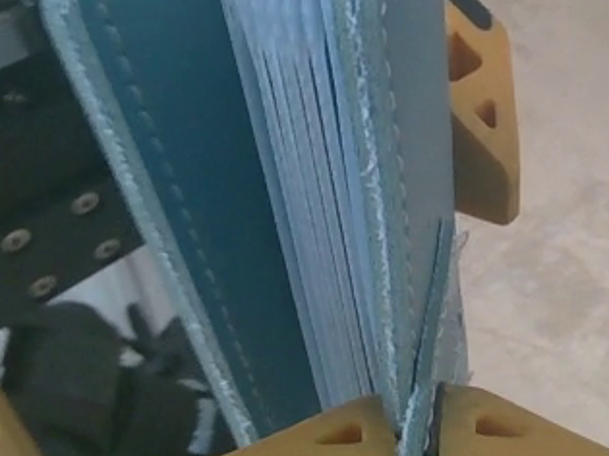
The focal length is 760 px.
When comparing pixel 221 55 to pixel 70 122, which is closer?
pixel 221 55

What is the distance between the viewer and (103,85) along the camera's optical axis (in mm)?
78

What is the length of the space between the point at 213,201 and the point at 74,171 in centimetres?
9.0

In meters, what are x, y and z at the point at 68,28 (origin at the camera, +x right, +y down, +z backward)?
(-0.022, -0.019, -0.073)

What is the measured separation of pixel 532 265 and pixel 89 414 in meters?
0.251

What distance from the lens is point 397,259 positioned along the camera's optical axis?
2.98 inches

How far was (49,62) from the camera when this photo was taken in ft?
0.547

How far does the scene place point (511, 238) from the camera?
416mm

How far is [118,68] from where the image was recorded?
0.258 ft

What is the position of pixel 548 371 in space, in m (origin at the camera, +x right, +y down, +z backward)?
(0.119, 0.071, -0.367)

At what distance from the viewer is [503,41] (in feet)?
0.502

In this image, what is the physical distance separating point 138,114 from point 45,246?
102 millimetres

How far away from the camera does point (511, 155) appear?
5.61 inches

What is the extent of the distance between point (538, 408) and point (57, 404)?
9.74 inches

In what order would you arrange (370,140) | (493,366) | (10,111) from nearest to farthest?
(370,140) → (10,111) → (493,366)

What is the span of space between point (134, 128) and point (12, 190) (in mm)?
96

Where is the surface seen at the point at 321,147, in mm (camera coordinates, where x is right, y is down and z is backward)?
(2, -9, -83)

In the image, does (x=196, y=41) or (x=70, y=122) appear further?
(x=70, y=122)

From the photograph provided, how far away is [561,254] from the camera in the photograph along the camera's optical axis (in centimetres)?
38.7

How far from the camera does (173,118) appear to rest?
8.6cm

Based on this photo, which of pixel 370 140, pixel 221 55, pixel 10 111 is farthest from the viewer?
pixel 10 111
